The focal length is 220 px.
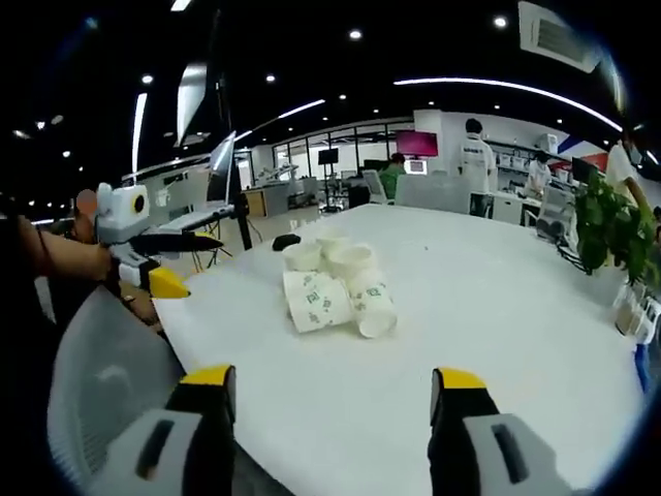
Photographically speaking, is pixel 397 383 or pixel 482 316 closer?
pixel 397 383

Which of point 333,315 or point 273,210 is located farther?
point 273,210

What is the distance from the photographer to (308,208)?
5190 mm

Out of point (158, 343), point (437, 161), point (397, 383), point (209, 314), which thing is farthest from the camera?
point (437, 161)

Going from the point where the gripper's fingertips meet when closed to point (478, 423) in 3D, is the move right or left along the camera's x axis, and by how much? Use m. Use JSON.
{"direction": "right", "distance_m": 0.043}

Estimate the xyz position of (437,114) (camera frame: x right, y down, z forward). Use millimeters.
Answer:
(2239, -3189, 3416)

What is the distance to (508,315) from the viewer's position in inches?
11.12

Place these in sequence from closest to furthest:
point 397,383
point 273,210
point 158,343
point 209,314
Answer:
1. point 397,383
2. point 158,343
3. point 209,314
4. point 273,210

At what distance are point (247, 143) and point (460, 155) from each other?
5.178 metres

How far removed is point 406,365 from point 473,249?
479mm

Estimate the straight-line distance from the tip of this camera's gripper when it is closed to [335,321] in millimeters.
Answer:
175

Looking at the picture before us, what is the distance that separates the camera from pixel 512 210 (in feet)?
6.107

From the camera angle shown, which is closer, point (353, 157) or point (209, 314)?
point (209, 314)

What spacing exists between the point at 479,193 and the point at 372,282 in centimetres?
223.0

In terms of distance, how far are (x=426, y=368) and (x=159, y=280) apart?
314 millimetres

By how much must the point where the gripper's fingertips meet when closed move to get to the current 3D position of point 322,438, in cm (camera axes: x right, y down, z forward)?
(-2.1, 11.9, 3.7)

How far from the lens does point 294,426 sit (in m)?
0.178

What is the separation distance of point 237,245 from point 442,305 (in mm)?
3142

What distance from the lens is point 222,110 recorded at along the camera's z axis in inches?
22.74

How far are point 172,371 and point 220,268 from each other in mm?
379

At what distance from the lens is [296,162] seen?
518.8 cm

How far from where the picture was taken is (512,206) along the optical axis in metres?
1.848

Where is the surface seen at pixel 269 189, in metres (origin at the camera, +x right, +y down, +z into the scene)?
(-1.442, -1.687, 4.605)

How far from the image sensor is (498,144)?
3021 mm

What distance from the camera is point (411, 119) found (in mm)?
4091

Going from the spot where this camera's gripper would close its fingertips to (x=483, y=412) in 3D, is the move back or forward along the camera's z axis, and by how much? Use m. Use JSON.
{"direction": "back", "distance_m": 0.073}

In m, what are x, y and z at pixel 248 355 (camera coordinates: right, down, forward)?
(-0.120, 0.132, 0.275)
